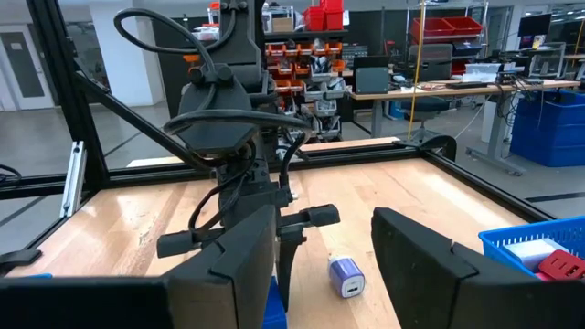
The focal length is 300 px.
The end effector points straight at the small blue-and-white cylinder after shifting 44 mm right and 162 mm down.
